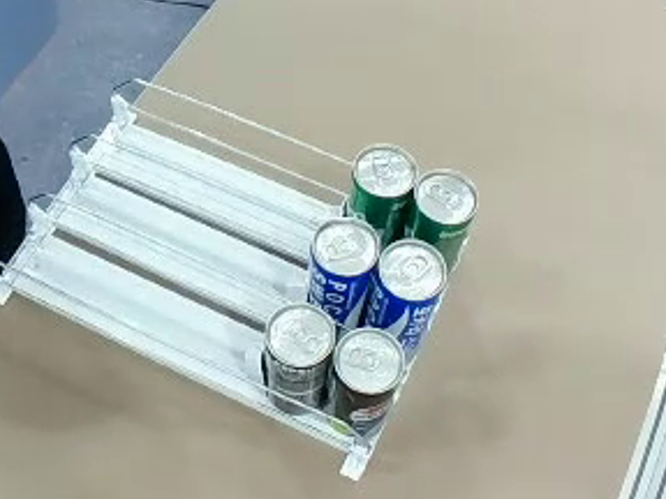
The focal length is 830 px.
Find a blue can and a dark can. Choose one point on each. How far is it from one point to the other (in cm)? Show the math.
Blue can: at (412, 266), depth ≈ 60.4 cm
Dark can: at (371, 359), depth ≈ 59.3 cm
Difference in the image plane ≈ 7.5 cm
Depth difference = 60.4 - 59.3 = 1.1 cm
Distance = √(difference in the image plane² + depth difference²) = √(7.5² + 1.1²) = 7.6 cm
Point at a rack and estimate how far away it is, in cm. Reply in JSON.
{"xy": [169, 246], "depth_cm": 77.6}
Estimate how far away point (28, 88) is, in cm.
206.2
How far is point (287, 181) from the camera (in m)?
0.81
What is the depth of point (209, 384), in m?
0.71
